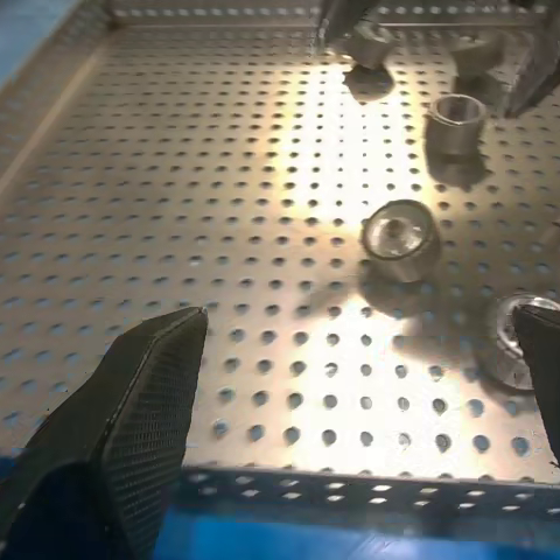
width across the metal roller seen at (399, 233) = 0.034 m
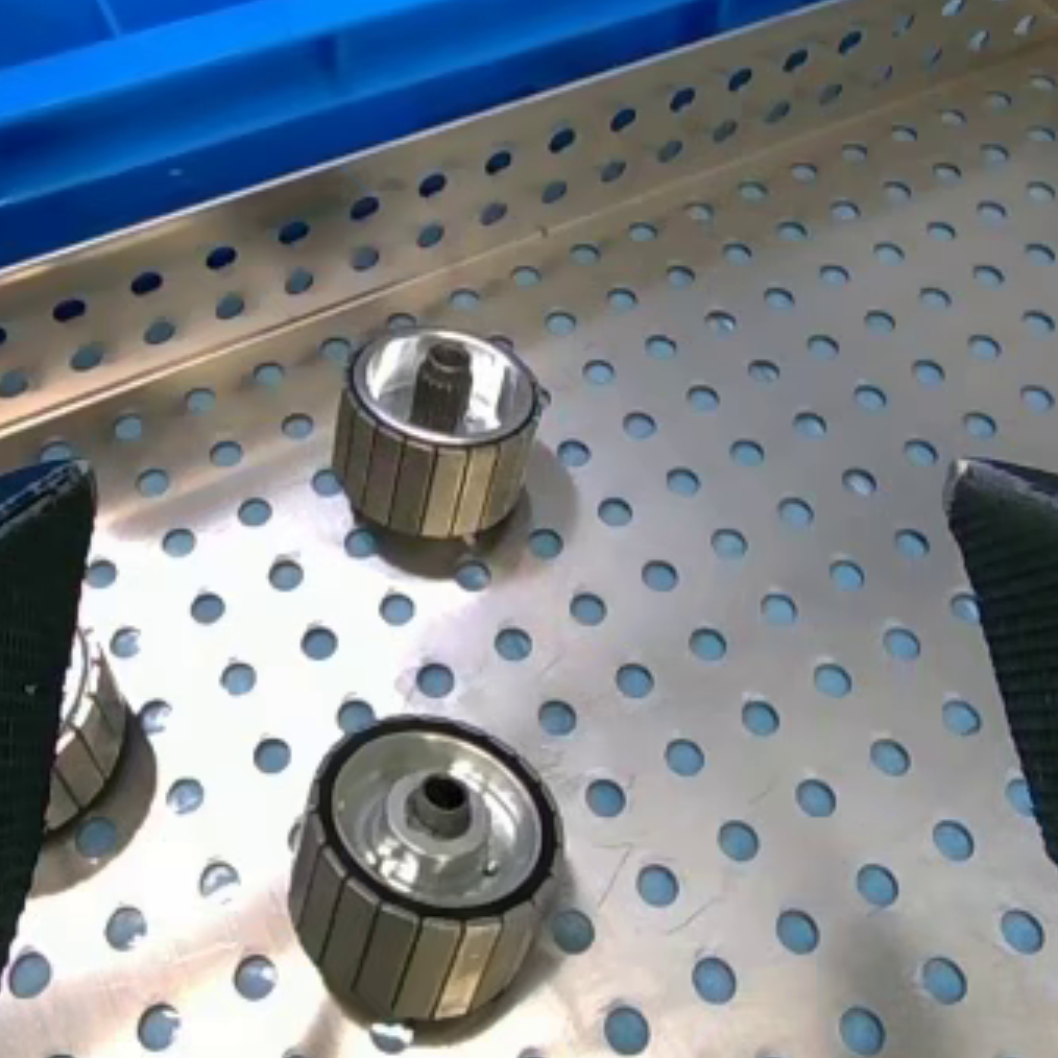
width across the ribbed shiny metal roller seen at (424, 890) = 0.035 m
